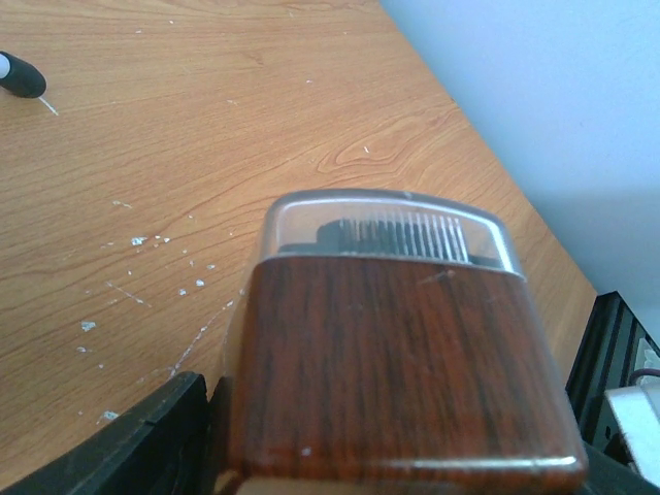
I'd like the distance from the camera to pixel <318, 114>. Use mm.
387 mm from the camera.
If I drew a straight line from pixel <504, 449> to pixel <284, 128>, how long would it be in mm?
Close to 330 mm.
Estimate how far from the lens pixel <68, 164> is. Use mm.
Estimated at 237 mm.
